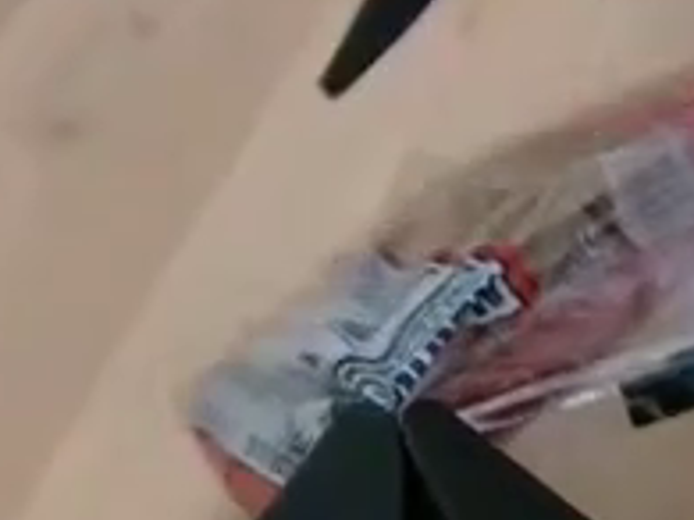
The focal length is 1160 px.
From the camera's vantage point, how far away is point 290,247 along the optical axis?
321mm

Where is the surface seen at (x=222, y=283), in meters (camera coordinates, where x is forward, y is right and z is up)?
(0.315, -0.034, -0.006)

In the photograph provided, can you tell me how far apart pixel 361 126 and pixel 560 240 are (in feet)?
0.670

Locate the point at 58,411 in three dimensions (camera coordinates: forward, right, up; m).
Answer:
(0.291, -0.074, -0.039)

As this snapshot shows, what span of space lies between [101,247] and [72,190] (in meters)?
0.023

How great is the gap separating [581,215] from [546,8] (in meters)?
0.243

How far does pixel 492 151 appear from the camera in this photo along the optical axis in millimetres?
343

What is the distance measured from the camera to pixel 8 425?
28.8cm

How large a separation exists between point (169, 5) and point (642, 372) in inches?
10.82

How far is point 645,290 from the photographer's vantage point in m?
0.145

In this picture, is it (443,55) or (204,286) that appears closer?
(204,286)

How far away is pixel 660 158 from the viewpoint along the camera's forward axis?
0.153 meters

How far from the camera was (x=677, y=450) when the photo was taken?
0.286m

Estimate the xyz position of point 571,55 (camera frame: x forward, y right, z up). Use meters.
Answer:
(0.366, 0.070, 0.064)

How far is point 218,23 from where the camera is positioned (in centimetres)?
37.4

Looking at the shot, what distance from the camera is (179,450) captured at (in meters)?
0.285

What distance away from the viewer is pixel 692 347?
14.2 centimetres

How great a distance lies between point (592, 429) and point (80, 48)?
19.9 centimetres

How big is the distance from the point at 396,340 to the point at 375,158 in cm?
20.3
